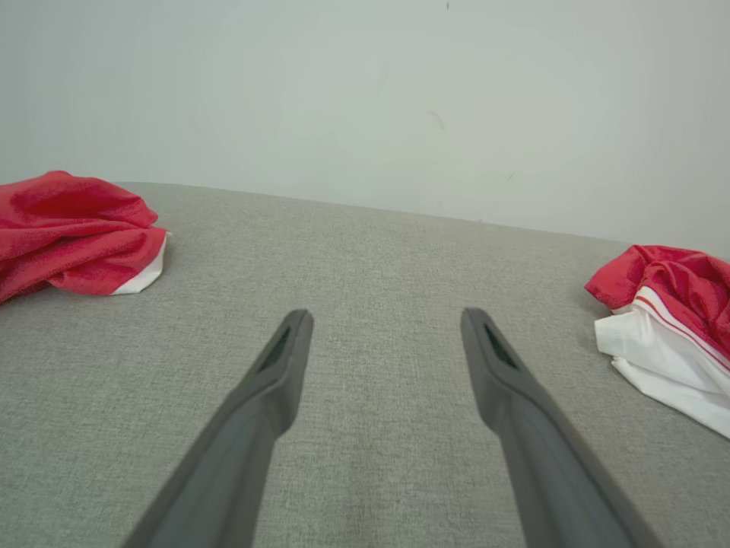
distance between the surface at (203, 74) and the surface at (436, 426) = 635 millimeters.
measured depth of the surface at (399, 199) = 710 millimeters.
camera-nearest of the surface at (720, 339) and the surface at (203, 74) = The surface at (720, 339).
